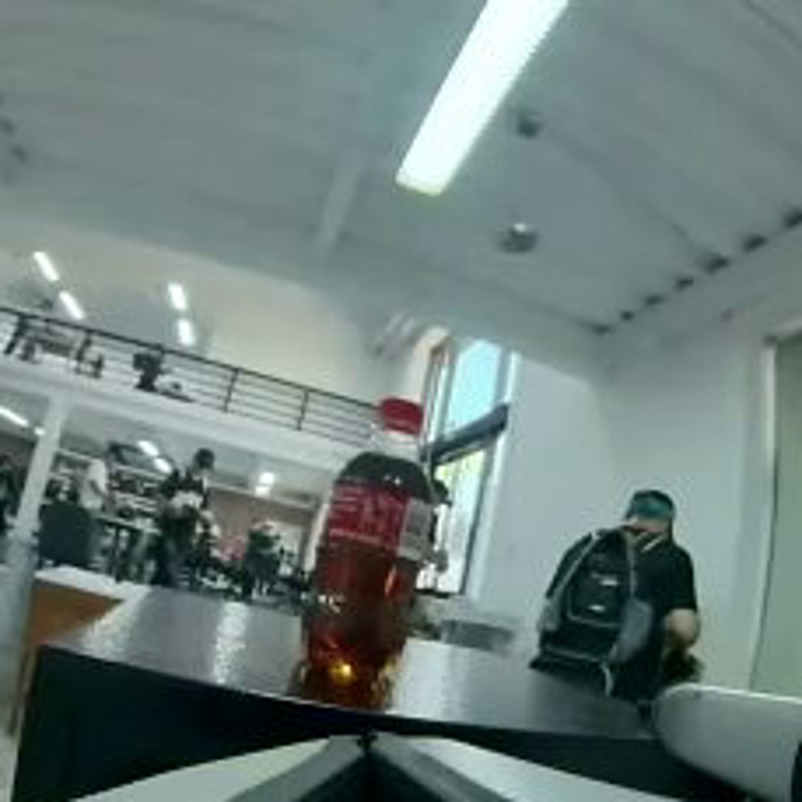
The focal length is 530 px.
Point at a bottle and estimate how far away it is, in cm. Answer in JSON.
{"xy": [372, 555], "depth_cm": 26.9}
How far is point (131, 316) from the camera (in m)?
3.864
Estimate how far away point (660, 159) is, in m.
1.735
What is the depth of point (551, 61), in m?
1.466
